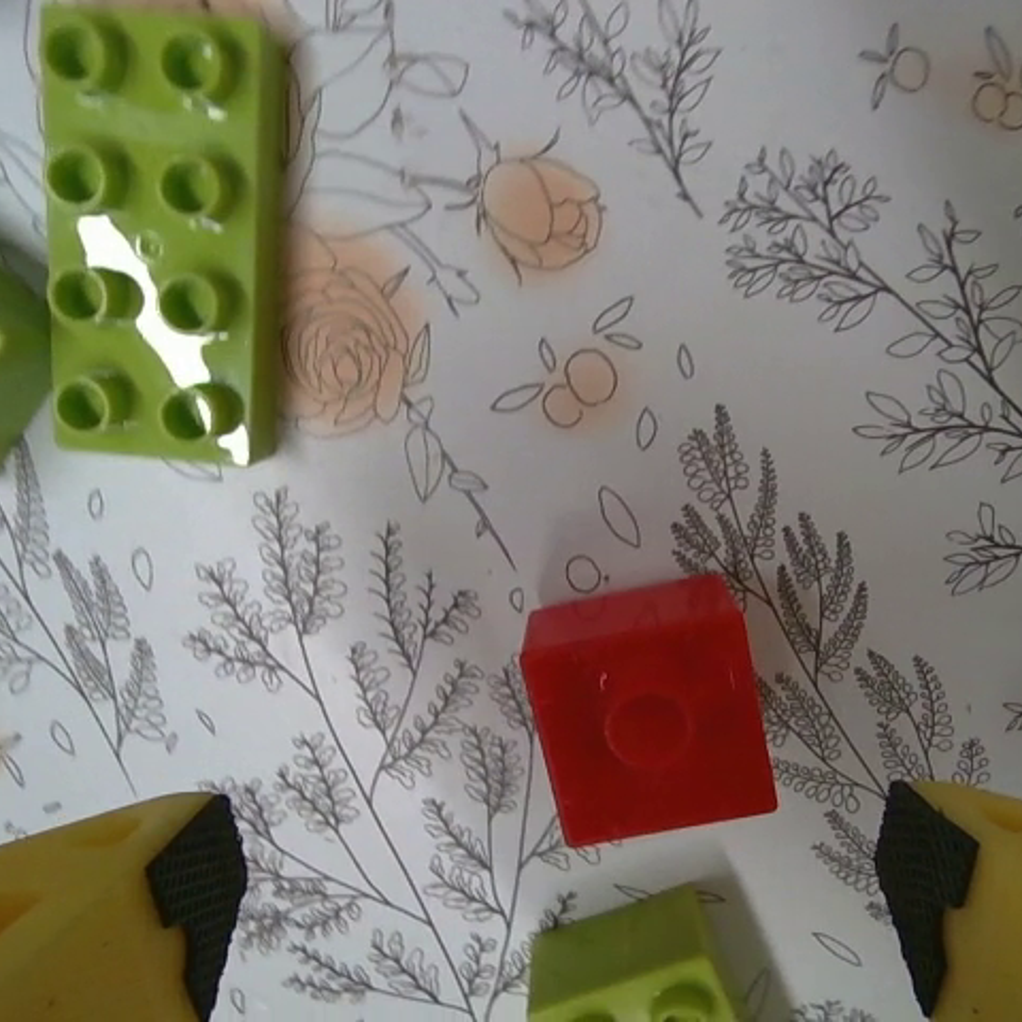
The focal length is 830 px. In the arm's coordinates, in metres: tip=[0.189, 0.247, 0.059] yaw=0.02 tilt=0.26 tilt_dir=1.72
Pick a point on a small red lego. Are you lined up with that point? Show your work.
Small red lego: at (644, 707)
Spot straight below the gripper: (563, 724)
Offset right in the image ≈ 0.012 m
Offset up in the image ≈ 0.003 m
Image right, in the arm's axes = (cos(yaw), sin(yaw)) = (cos(0.02), sin(0.02)) = (1.000, 0.020)
Image up, in the arm's axes = (-sin(yaw), cos(yaw)) = (-0.020, 1.000)
Move = offset right × image right + offset up × image up = 0.012 × (1.000, 0.020) + 0.003 × (-0.020, 1.000) = (0.012, 0.003) m
Target = tip + move = (0.189, 0.247) + (0.012, 0.003) = (0.201, 0.250) m
Length of the move = √(0.012² + 0.003²) = 0.012 m
Lined up (within 0.02 m)? 0.012 < 0.02, so yes
